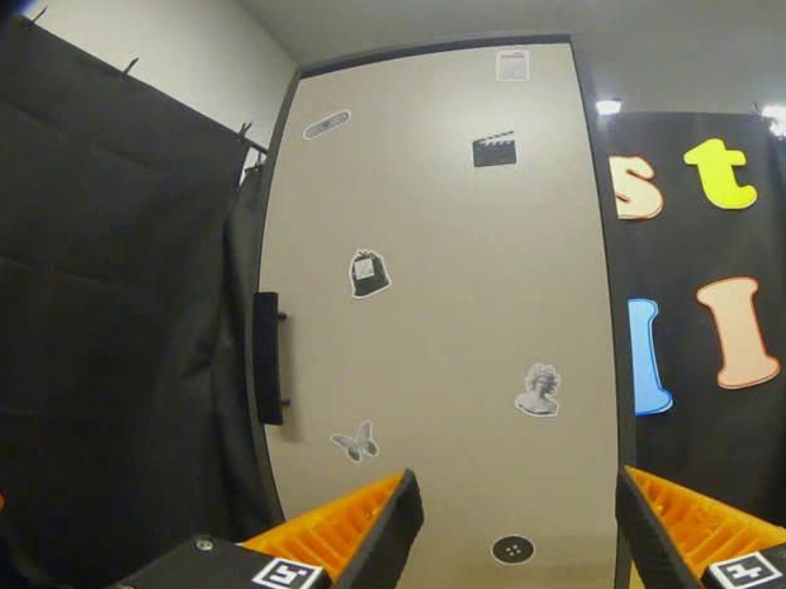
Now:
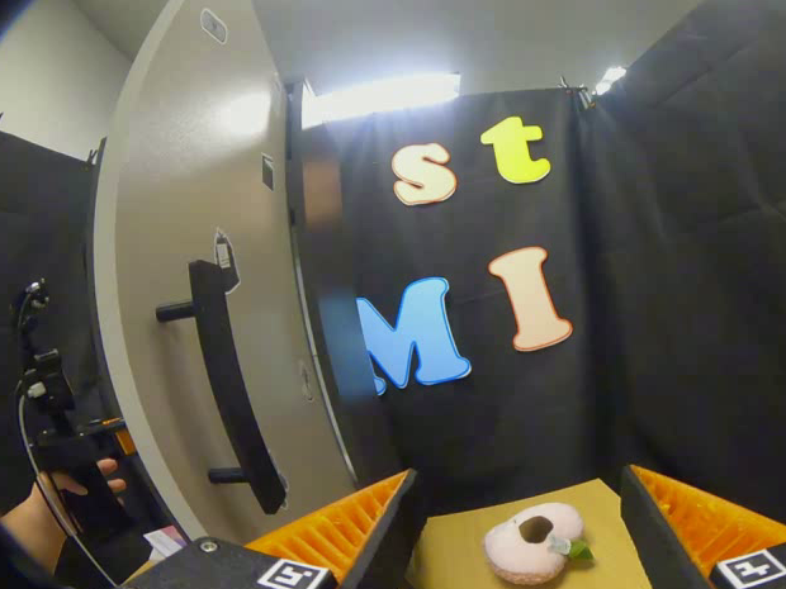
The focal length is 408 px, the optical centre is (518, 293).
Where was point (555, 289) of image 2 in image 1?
[765, 324]
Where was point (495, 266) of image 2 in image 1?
[703, 294]
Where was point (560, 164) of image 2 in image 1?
[766, 193]
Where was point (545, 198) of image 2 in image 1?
[753, 227]
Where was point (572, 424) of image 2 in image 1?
[765, 469]
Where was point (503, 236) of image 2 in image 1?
[712, 263]
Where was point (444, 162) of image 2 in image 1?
[649, 178]
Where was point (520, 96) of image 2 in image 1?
[718, 119]
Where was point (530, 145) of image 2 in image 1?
[735, 169]
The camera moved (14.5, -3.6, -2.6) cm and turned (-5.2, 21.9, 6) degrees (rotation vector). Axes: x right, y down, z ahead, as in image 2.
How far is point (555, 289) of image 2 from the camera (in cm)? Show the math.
Same point in image 1: (765, 324)
Lens distortion: too large to triangulate
Depth ≈ 109.3 cm
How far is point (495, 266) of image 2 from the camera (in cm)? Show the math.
Same point in image 1: (703, 294)
Lens distortion: too large to triangulate
Depth ≈ 109.3 cm
